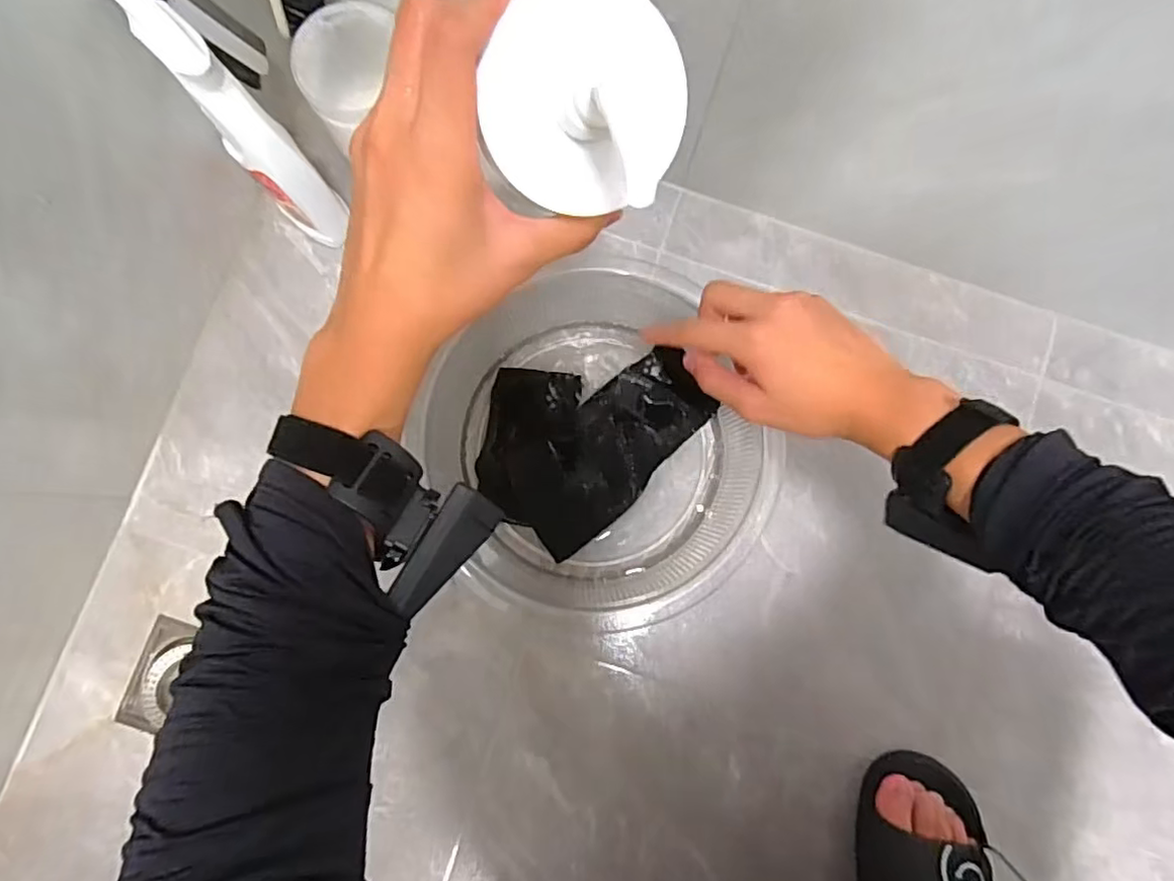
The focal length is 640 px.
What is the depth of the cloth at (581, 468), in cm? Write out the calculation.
Edges: (671, 347), (510, 524)
Physical size ~ 22.4 cm
Size in pixels = sqrt((671 - 510)**2 + (524 - 347)**2) = 239 px
Distance = focal length * physical size / size in pixels = 640 * 22.4 / 239 = 60.0 cm
